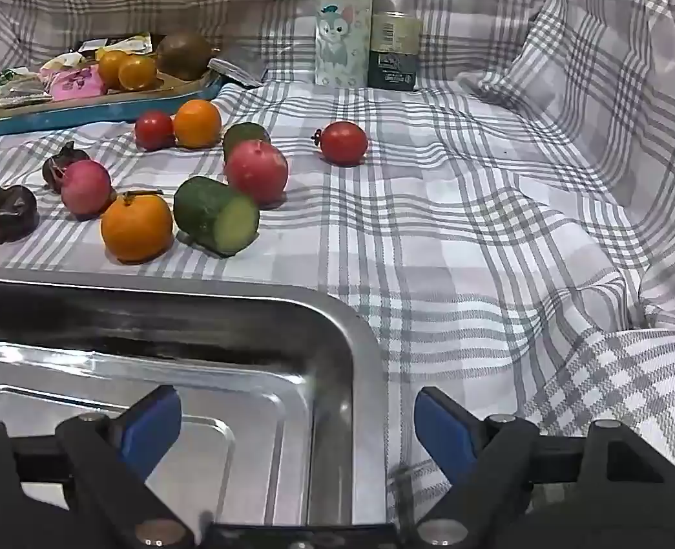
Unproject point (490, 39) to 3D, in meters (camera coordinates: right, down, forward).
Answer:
(0.187, -0.279, 0.508)

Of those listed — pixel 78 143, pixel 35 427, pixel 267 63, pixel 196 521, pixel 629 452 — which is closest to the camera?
pixel 629 452

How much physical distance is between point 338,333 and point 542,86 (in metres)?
0.410

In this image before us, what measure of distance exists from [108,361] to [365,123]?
0.320 m

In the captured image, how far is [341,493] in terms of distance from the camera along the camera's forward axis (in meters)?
0.157

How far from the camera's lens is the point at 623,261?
27.9 centimetres

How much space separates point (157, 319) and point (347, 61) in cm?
40.9

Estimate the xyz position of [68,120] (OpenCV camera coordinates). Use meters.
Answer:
(-0.271, -0.158, 0.419)

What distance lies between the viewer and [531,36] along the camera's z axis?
46.6 cm

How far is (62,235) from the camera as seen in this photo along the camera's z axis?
278 millimetres

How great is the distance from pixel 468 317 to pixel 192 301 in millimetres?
138

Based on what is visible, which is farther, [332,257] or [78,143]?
[78,143]

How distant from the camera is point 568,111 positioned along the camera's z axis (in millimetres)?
436

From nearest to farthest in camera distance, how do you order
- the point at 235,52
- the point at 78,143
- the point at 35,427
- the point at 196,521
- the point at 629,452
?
the point at 629,452 < the point at 196,521 < the point at 35,427 < the point at 78,143 < the point at 235,52

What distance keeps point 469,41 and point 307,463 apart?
1.696ft

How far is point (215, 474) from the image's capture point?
0.603 ft

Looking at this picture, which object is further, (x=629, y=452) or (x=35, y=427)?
(x=35, y=427)

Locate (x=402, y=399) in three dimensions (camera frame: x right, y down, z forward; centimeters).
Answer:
(2.9, 5.5, 20.7)

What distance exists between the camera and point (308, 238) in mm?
281

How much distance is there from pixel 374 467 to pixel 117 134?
1.257 feet

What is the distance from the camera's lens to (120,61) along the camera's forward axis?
41.2cm

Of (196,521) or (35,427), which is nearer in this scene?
(196,521)

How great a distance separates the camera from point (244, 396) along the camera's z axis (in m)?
0.215
